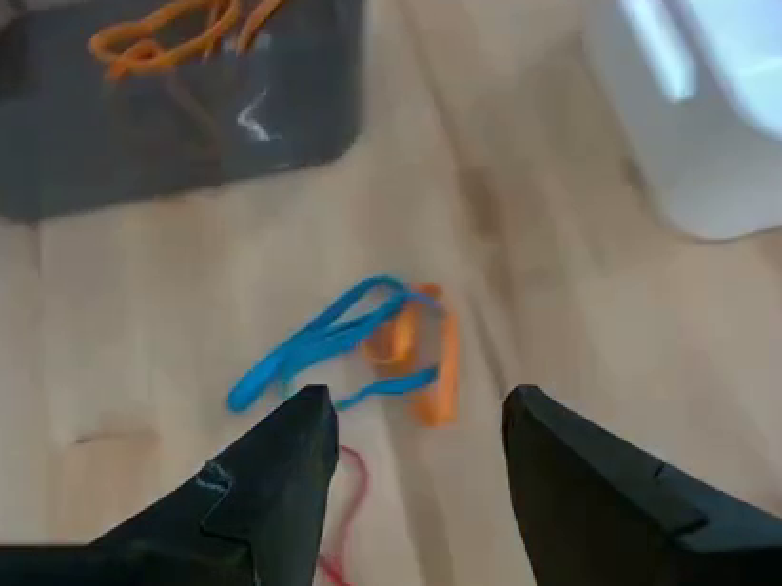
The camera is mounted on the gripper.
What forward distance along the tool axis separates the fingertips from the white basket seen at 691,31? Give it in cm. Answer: around 11.2 centimeters
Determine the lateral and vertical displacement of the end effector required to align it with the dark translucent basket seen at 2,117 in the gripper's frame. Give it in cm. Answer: left 13.3 centimeters, then up 4.5 centimeters
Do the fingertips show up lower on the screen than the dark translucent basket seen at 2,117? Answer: yes
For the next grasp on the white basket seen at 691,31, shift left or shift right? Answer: right
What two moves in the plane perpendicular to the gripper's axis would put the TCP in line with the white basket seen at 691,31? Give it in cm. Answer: right 8.7 centimeters, then up 7.0 centimeters
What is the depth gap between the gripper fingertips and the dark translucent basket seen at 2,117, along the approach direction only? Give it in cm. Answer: around 11.7 centimeters
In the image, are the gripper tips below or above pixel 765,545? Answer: above
